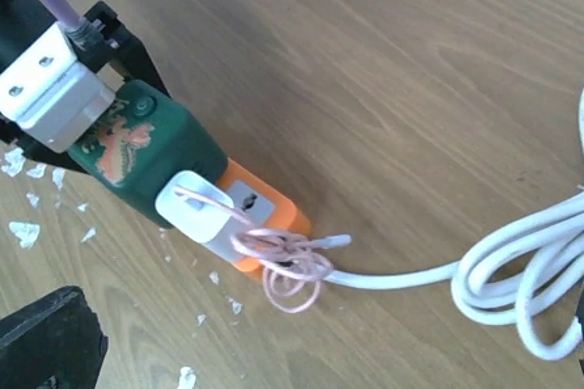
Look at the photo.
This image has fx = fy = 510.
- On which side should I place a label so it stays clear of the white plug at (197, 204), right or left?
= right
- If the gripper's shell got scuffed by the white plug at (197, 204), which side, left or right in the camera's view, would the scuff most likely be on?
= left
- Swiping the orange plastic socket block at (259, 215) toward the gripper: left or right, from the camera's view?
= right
